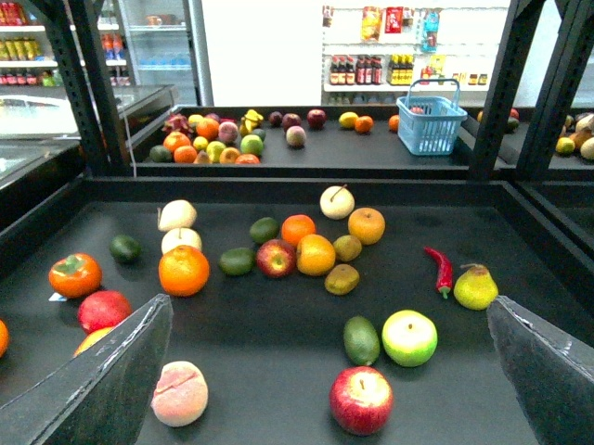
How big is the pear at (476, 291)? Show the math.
Real size ≈ 8.5 cm
Edges: (476, 263), (476, 310)
Size in pixels = 310 - 263 = 47 px
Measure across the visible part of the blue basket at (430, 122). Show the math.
Real size ≈ 27.6 cm
Edges: (399, 117), (466, 117)
Size in pixels = 466 - 399 = 67 px
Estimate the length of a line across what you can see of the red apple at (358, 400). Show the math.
Real size ≈ 8.1 cm
Edges: (329, 400), (393, 400)
Size in pixels = 393 - 329 = 64 px
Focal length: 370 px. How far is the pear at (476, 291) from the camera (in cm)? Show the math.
Depth = focal length × real size / size in pixels = 370 × 8.5 / 47 = 66.9 cm
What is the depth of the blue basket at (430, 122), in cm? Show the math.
Depth = focal length × real size / size in pixels = 370 × 27.6 / 67 = 152.4 cm
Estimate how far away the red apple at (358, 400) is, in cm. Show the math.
Depth = focal length × real size / size in pixels = 370 × 8.1 / 64 = 46.8 cm
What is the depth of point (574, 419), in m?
0.074
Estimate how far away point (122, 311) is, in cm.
61.3
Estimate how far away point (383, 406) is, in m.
0.464
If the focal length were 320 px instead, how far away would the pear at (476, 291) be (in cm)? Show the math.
Depth = focal length × real size / size in pixels = 320 × 8.5 / 47 = 57.9 cm
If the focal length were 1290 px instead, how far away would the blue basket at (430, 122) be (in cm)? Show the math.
Depth = focal length × real size / size in pixels = 1290 × 27.6 / 67 = 531.4 cm
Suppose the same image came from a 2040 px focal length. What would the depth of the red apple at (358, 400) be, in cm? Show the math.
Depth = focal length × real size / size in pixels = 2040 × 8.1 / 64 = 258.2 cm
